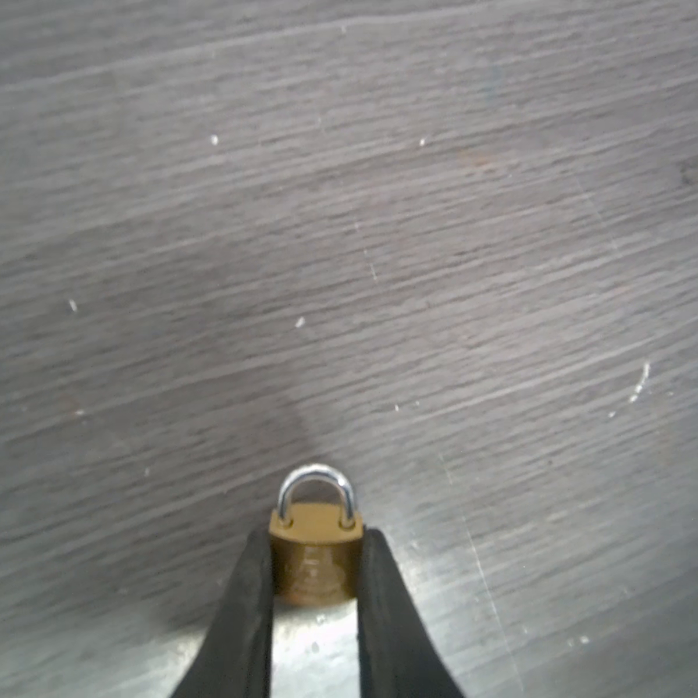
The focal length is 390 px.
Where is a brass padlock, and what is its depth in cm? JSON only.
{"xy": [315, 531], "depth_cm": 8.8}
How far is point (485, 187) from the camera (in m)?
0.11
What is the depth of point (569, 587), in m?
0.11
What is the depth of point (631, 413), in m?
0.12
